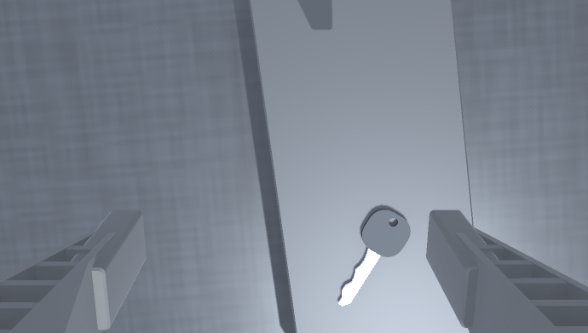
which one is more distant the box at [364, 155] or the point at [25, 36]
point at [25, 36]
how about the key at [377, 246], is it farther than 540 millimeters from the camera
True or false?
false
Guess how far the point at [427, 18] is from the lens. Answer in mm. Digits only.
243
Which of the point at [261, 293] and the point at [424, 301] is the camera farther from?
point at [261, 293]
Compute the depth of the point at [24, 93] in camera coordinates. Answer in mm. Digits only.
312
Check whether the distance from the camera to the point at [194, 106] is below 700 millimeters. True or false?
true
